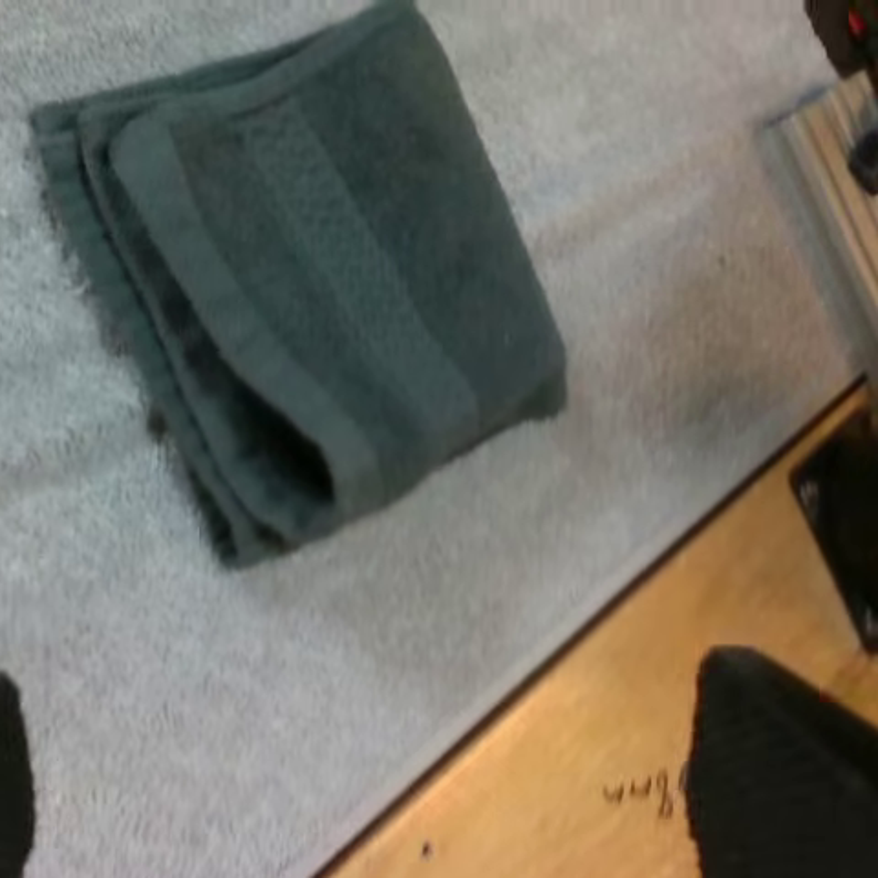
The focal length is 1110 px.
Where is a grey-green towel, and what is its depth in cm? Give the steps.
Pixel: (286, 218)
Endpoints: (221, 65), (402, 493)
Span in the image = sqrt((402 - 221)^2 + (493 - 65)^2) = 465 px
Physical span: about 14.8 cm
Depth = focal length * physical span / span in the image = 1110 * 14.8 / 465 = 35.3 cm
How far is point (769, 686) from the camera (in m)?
0.088
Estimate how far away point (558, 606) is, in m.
0.394
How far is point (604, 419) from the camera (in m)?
0.426
